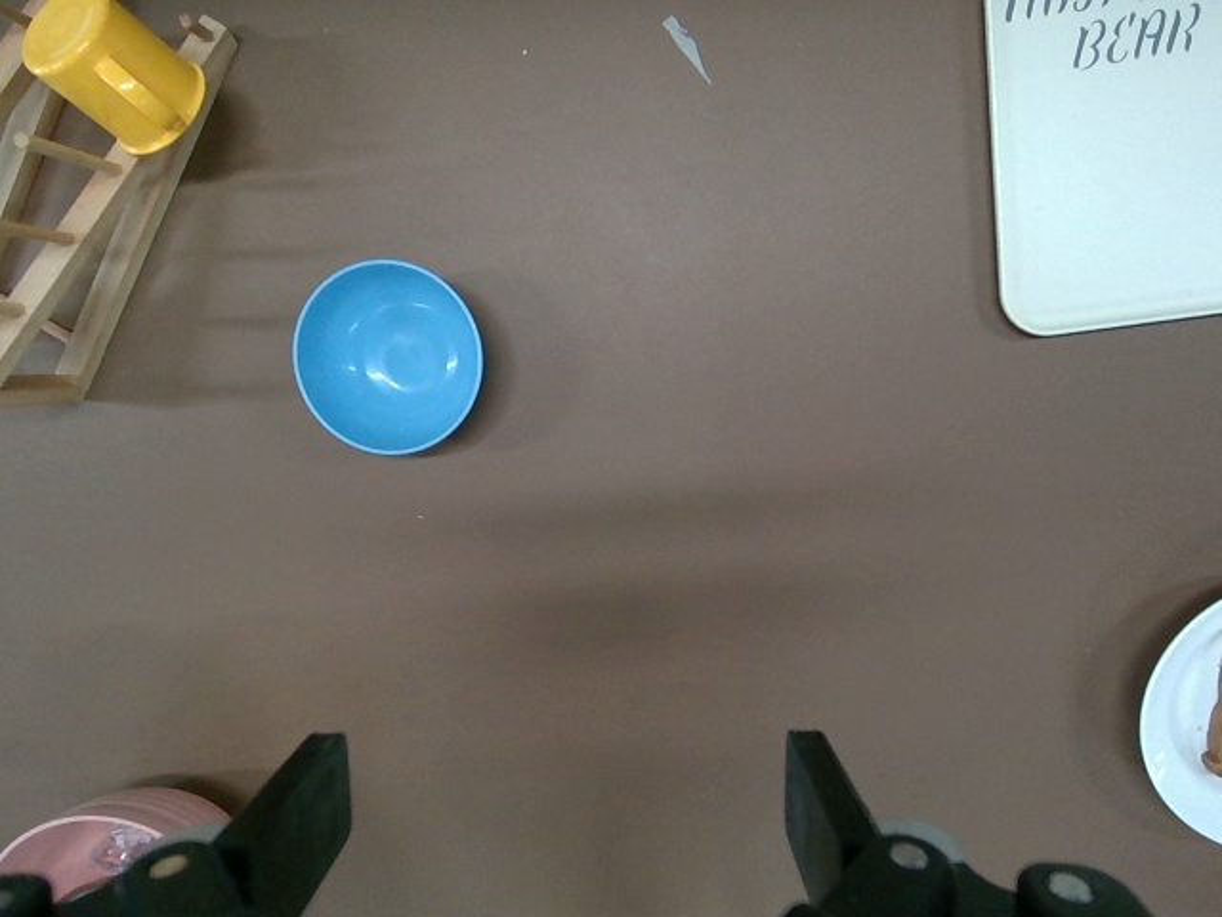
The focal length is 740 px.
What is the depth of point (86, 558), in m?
0.60
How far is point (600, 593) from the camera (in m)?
0.58
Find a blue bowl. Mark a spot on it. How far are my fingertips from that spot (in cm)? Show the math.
Where the fingertips would meet: pixel (571, 747), depth ≈ 16.4 cm
Blue bowl: pixel (388, 352), depth ≈ 55.2 cm
Ahead = object depth - fingertip depth = 55.2 - 16.4 = 38.8 cm
Right of the fingertips ≈ -16.0 cm
Down from the fingertips ≈ -14.8 cm
Distance = √(ahead² + right² + down²) = √(38.8² + (-16.0)² + (-14.8)²) = 44.5 cm
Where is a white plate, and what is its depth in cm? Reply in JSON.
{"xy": [1180, 692], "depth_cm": 55.4}
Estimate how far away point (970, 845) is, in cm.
59.4
